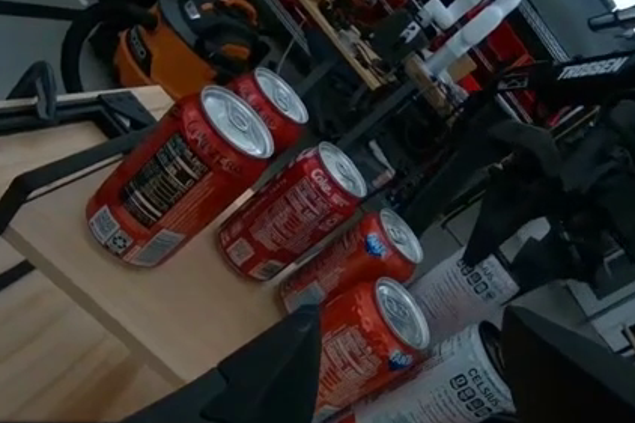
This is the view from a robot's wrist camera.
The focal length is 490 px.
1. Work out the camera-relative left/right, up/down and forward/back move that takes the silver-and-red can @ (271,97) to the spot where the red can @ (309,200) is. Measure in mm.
right by 27mm; down by 76mm; forward by 6mm
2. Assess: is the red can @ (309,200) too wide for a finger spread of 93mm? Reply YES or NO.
NO
